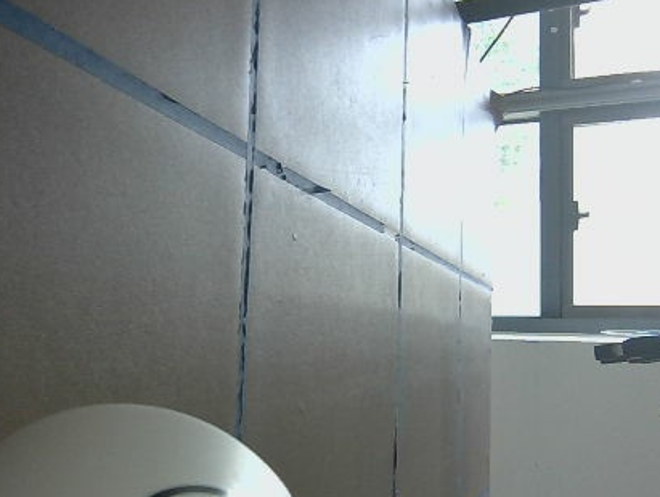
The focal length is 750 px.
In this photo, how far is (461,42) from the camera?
1.192 m

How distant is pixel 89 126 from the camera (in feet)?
1.024

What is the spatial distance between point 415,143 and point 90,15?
0.612m

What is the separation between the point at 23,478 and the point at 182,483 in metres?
0.023

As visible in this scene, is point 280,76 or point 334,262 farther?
point 334,262

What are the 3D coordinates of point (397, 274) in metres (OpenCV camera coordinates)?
(0.071, 0.028, 0.805)

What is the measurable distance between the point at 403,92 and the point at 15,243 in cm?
63.8

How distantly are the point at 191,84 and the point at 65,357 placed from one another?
170 mm

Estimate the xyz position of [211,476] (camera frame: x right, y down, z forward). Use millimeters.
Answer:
(-19, 36, 114)

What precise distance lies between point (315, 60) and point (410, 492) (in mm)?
516

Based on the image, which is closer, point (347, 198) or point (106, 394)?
point (106, 394)

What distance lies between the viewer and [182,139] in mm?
385

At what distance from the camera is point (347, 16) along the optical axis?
2.137ft

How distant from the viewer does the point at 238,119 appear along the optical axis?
17.68 inches

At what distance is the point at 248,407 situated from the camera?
1.494 ft

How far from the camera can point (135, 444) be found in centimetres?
11.4

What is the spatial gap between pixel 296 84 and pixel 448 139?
585 millimetres

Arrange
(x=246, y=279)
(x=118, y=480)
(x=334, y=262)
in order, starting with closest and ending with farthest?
1. (x=118, y=480)
2. (x=246, y=279)
3. (x=334, y=262)

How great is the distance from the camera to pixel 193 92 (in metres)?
0.397

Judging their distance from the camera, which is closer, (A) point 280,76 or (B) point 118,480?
(B) point 118,480

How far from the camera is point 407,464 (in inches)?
33.03

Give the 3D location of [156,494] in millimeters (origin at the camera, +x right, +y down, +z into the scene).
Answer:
(-24, 35, 102)

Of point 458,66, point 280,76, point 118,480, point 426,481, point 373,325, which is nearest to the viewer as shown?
point 118,480
